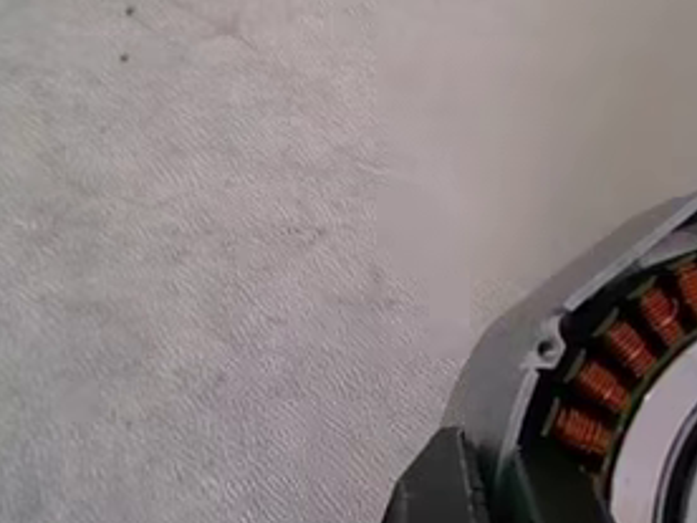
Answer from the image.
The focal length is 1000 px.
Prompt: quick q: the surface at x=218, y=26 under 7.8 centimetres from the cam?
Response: no

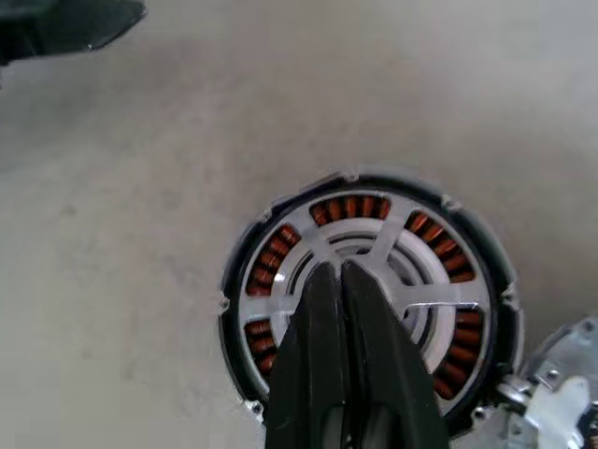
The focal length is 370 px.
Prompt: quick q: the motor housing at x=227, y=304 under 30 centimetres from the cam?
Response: yes

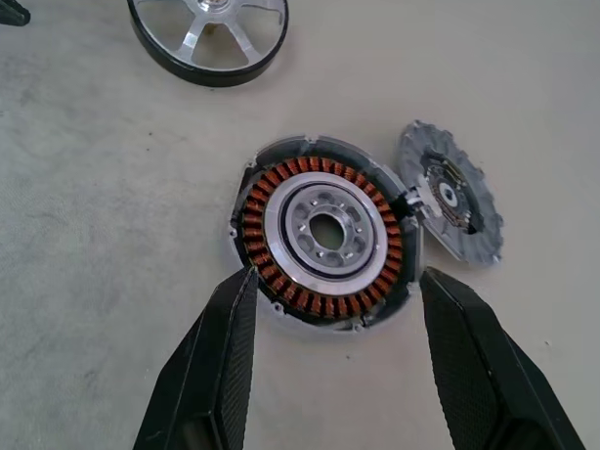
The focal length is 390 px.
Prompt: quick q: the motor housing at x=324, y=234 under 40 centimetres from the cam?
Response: yes

